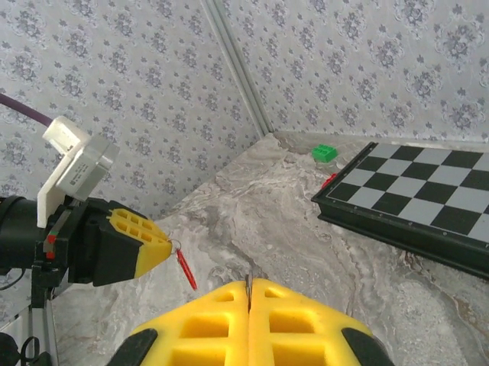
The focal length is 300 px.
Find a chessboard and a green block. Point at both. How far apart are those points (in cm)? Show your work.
Chessboard: pixel (418, 200), depth ~ 39.5 cm
Green block: pixel (323, 152), depth ~ 64.5 cm
Gap in the image plane ~ 10.8 cm
Depth gap = 64.5 - 39.5 = 25.0 cm
Distance = sqrt(gap in the image plane**2 + depth gap**2) = sqrt(10.8**2 + 25.0**2) = 27.2 cm
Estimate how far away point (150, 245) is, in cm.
25.8
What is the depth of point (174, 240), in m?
0.609
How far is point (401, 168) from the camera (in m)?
0.461
